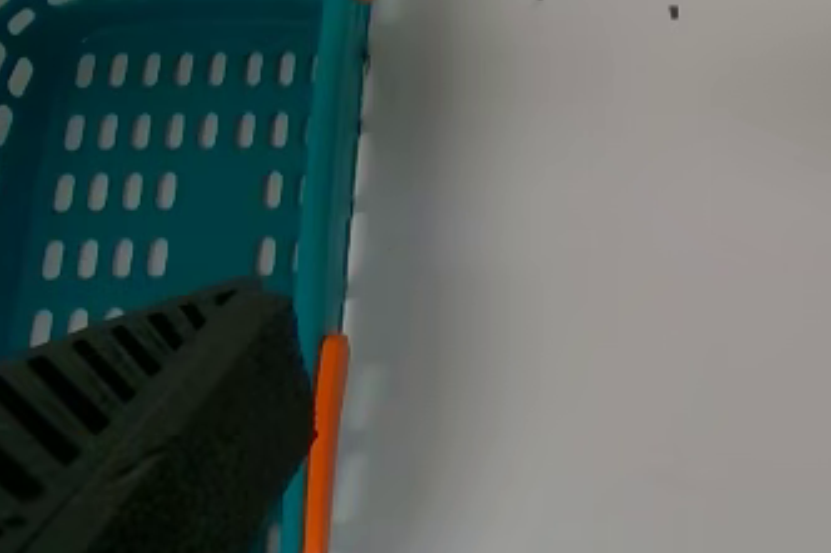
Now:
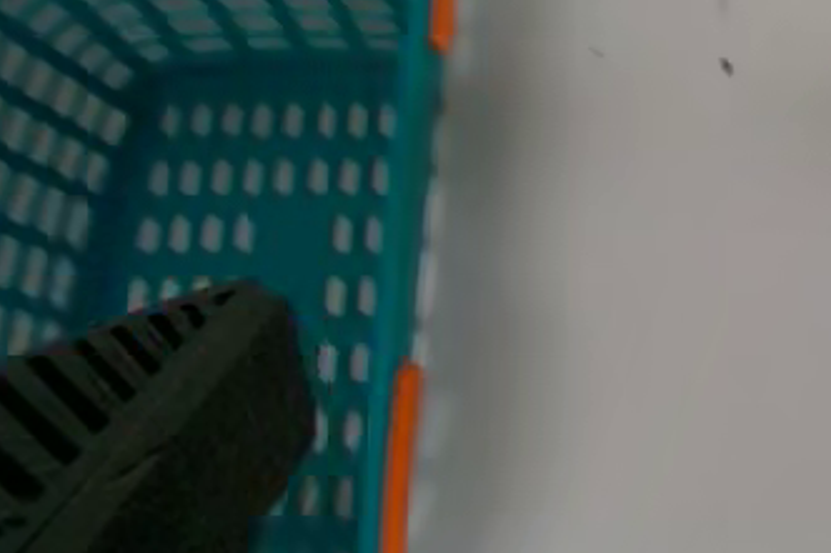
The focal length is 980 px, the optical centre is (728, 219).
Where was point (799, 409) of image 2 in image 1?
[748, 373]
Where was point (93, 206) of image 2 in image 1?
[0, 162]
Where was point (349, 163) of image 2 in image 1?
[278, 116]
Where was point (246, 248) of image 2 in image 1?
[168, 207]
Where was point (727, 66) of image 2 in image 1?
[675, 15]
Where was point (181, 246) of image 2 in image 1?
[98, 205]
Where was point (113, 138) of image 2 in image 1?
[19, 90]
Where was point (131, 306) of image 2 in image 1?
[46, 272]
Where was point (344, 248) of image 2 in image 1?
[274, 207]
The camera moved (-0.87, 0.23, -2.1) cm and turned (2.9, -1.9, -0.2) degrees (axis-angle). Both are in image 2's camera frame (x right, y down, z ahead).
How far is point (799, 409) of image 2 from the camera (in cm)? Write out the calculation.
Match in image 1: (748, 373)
Lens distortion: small
With the camera's turn undone = (748, 373) rotated by (-2.9, 1.9, 0.2) degrees = (780, 425)
Shift in x = 780 - 799 = -19 px
Pixels from centre = 780 - 728 = 52 px
Depth = (focal length * move right - pixels from centre * move ahead) / shift = (980 * (-0.87) - 52 * (-2.1)) / (-19) = (-852.6 - (-109.2)) / (-19) = -743.4 / (-19) = 39.1 cm
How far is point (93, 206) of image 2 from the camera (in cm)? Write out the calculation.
Match in image 1: (0, 162)
Lens distortion: too large to triangulate
Estimated depth: about 53.2 cm
